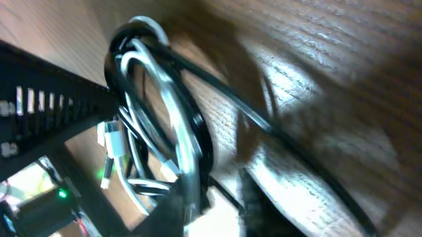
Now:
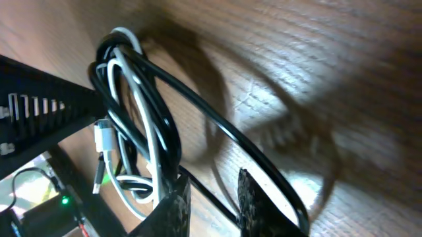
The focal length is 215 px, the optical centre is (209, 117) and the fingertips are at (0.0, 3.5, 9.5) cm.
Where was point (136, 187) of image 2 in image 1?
[151, 191]
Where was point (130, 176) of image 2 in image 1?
[145, 180]
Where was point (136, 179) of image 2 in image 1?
[150, 183]
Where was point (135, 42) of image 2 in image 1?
[160, 33]
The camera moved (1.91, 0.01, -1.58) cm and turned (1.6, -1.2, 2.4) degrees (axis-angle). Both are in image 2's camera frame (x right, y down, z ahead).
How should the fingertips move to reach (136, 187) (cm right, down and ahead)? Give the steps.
Match in image 1: (151, 191)
Lens distortion: small
Without the rotation = (151, 191) rotated by (-1.6, 1.2, -2.4) degrees = (159, 200)
Disparity in x = 159 - 136 = 23 px
Pixels from centre = 159 - 209 = -50 px
Depth = (focal length · move right - pixels from centre · move ahead) / disparity = (215 · 1.91 - (-50) · (-1.58)) / 23 = (410.65 - 79) / 23 = 331.65 / 23 = 14.4 cm
Right of the camera = (x - centre x) · depth / focal length = (136 - 209) · 14.4 / 215 = -4.9 cm
Down from the camera = (y - centre y) · depth / focal length = (187 - 117) · 14.4 / 215 = 4.7 cm
Offset = (right, down, depth) - fingertips = (-4.9, 4.7, 14.4) - (0.0, 3.5, 9.5) = (-4.9, 1.2, 4.9) cm
Between the fingers? no
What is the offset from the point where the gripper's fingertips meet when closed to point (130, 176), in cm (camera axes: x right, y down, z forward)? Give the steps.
Match in image 1: (145, 180)
Lens distortion: small
Without the rotation = (145, 180) rotated by (-1.6, 1.2, -2.4) degrees = (152, 189)
Disparity in x = 152 - 130 = 22 px
Pixels from centre = 152 - 209 = -57 px
Depth = (focal length · move right - pixels from centre · move ahead) / disparity = (215 · 1.91 - (-57) · (-1.58)) / 22 = (410.65 - 90.06) / 22 = 320.59 / 22 = 14.6 cm
Right of the camera = (x - centre x) · depth / focal length = (130 - 209) · 14.6 / 215 = -5.4 cm
Down from the camera = (y - centre y) · depth / focal length = (176 - 117) · 14.6 / 215 = 4.0 cm
Offset = (right, down, depth) - fingertips = (-5.4, 4.0, 14.6) - (0.0, 3.5, 9.5) = (-5.4, 0.5, 5.1) cm
Between the fingers? no
